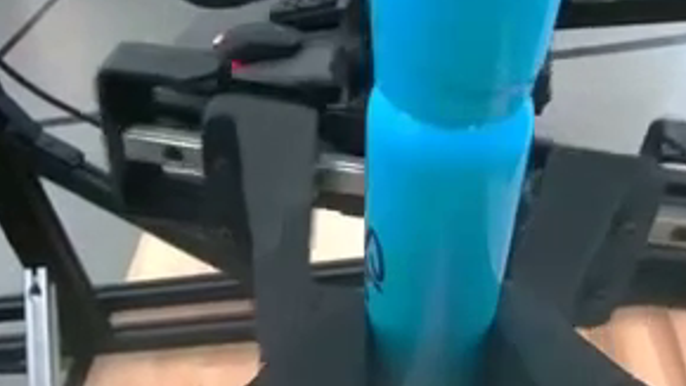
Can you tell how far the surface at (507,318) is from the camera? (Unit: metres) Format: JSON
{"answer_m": 0.092}
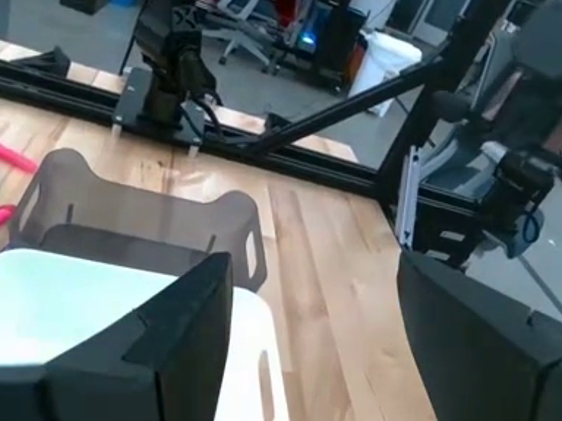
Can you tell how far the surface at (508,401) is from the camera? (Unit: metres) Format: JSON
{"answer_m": 0.067}
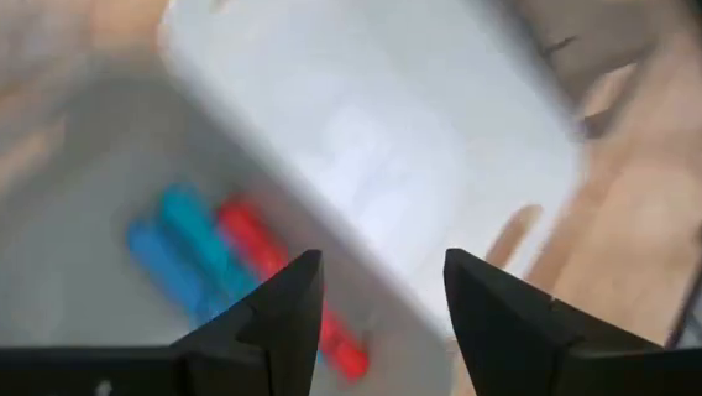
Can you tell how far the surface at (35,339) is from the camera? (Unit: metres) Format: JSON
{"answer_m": 0.172}
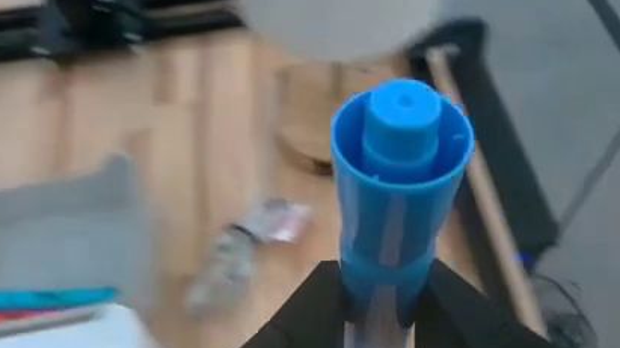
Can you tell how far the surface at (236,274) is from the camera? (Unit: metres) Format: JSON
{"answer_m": 0.428}
